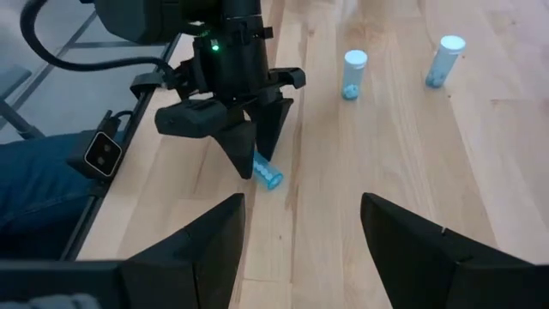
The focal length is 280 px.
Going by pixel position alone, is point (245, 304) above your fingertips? no
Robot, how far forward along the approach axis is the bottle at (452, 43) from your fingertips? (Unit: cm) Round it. 25
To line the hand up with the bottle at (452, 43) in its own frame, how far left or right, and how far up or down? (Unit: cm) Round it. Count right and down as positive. +20, -7
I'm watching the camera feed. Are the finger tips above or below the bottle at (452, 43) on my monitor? below
